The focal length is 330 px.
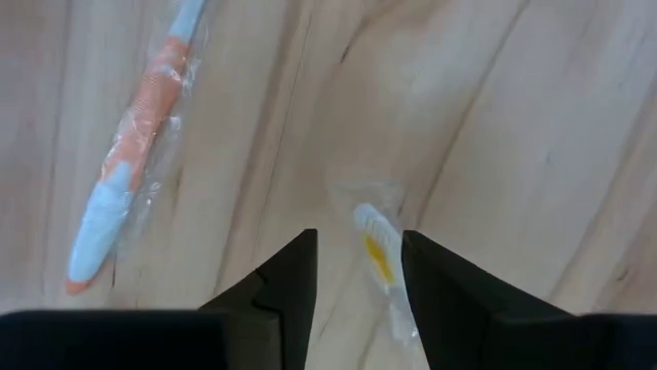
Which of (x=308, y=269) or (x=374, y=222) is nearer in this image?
(x=308, y=269)

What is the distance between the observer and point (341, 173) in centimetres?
13.0

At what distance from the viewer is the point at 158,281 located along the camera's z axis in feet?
0.478

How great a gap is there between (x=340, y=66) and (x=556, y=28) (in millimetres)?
76

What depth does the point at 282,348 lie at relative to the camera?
0.204 feet

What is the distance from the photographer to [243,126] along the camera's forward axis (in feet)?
0.421

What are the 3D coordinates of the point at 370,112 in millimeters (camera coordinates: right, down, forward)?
(15, -27, 124)

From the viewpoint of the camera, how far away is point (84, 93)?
12.9cm

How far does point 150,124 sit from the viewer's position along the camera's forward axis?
0.428ft

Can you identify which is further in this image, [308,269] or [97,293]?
[97,293]

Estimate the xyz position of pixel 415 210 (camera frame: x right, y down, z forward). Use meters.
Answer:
(0.034, 0.010, 0.131)

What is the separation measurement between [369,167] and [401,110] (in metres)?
0.024

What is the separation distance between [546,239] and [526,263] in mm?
12

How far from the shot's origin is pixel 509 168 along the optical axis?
12.5cm

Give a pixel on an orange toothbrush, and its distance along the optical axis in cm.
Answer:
(144,134), 13.1 cm

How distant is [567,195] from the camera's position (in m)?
0.126

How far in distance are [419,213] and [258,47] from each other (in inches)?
3.44

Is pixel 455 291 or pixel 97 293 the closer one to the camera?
pixel 455 291
